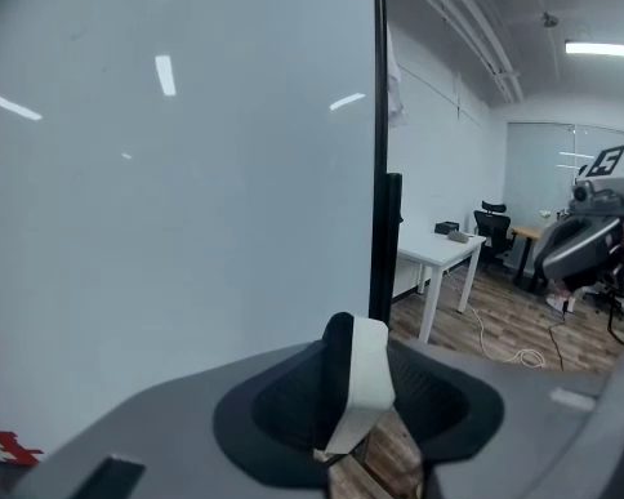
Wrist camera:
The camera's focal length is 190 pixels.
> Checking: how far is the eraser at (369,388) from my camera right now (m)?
0.090m
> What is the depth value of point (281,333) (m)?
0.212m
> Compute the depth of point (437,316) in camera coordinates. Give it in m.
1.486m
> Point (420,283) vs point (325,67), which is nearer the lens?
point (325,67)
